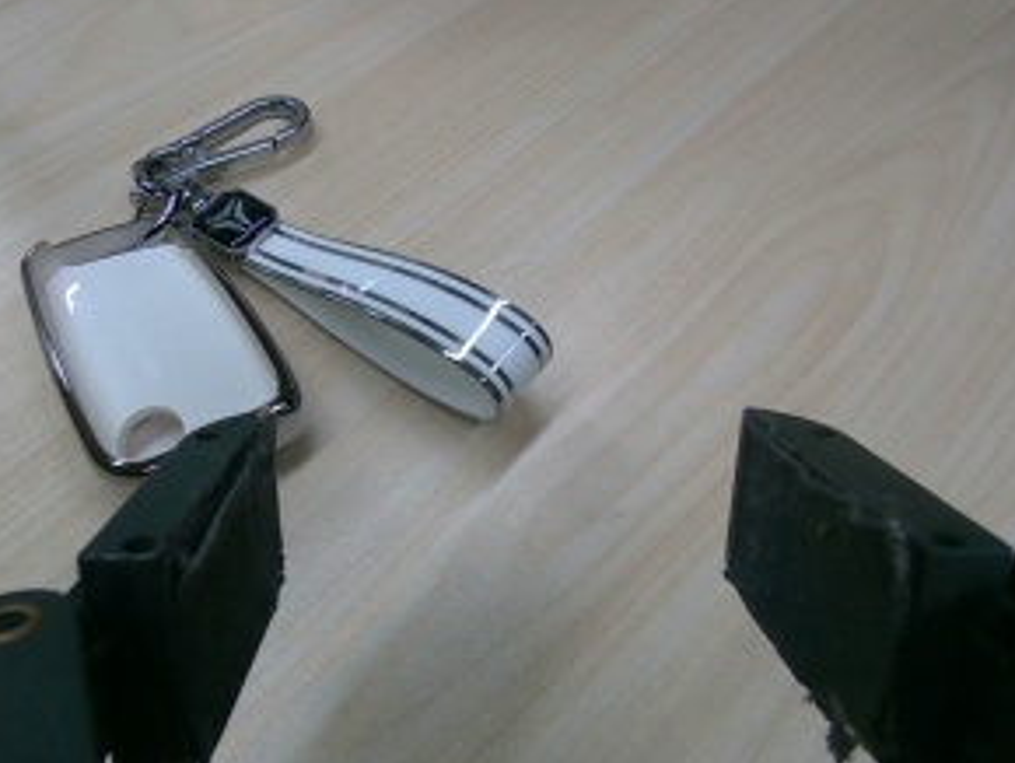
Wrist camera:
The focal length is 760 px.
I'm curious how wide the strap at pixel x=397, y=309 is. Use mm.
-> 23 mm
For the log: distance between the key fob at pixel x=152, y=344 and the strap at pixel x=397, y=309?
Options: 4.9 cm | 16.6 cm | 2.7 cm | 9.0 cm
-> 4.9 cm
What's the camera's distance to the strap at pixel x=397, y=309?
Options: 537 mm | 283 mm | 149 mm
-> 149 mm
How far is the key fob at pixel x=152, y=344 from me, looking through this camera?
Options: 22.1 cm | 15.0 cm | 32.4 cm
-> 15.0 cm
